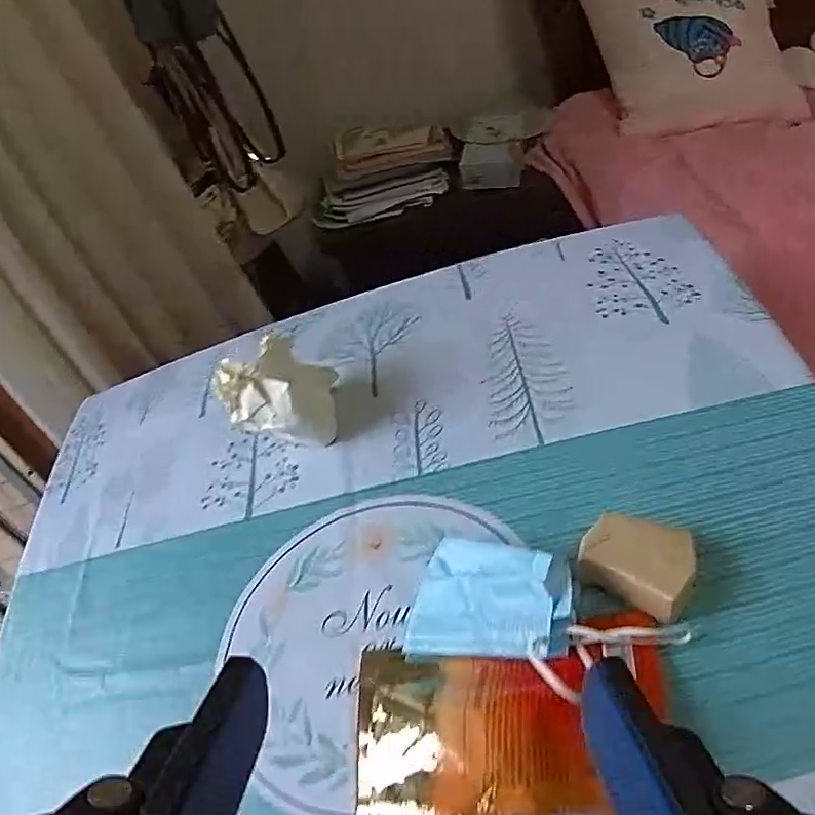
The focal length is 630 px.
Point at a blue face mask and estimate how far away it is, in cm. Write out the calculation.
Position in the image: (487, 600)
Endpoints: (488, 657), (490, 543)
Span in the image = √((490 - 488)² + (657 - 543)²) = 114 px
Physical span ≈ 5.8 cm
Depth = focal length × physical span / span in the image = 630 × 5.8 / 114 = 32.1 cm
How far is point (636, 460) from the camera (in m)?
0.363
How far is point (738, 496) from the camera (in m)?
0.325
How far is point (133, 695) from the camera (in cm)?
37.1
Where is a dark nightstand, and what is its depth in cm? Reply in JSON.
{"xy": [464, 225], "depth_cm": 102.2}
